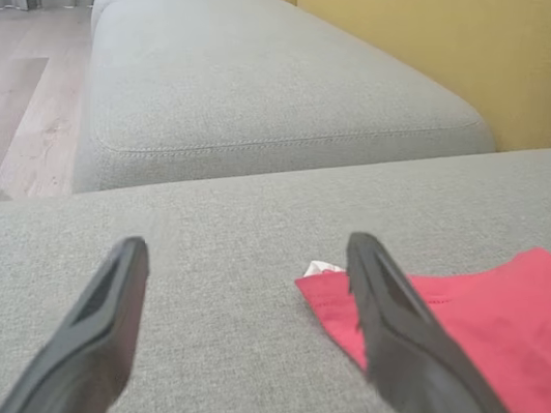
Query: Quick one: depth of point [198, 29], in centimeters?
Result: About 99.3 cm from the camera.
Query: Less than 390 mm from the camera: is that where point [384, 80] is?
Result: No.
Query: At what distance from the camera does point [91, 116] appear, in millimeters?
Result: Looks like 690 mm.
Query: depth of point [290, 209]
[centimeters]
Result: Estimated at 38.5 cm.
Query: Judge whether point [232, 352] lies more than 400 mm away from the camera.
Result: No.
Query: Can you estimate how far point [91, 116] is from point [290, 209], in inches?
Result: The distance is about 16.8 in.
